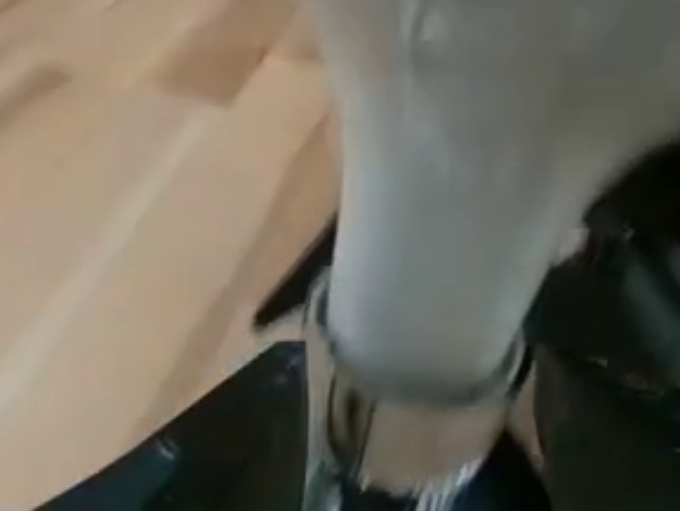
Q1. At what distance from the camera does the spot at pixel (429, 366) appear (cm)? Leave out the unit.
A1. 10.3

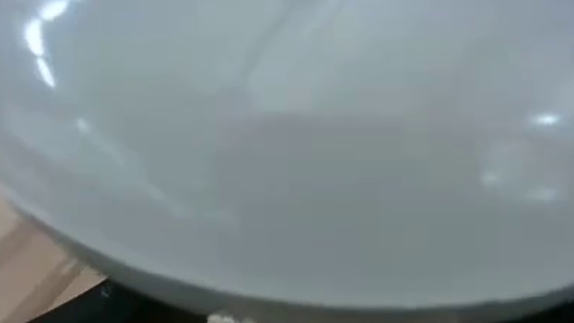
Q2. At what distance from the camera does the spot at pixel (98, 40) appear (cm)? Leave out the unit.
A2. 6.7

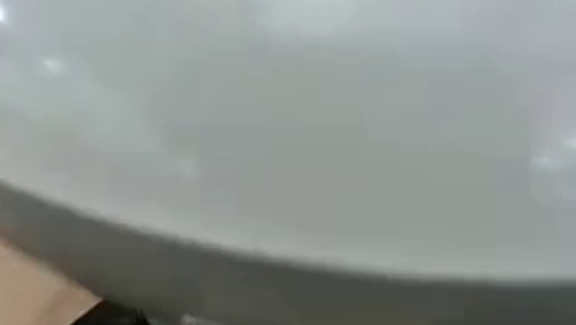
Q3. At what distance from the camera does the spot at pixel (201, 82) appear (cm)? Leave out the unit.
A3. 5.8

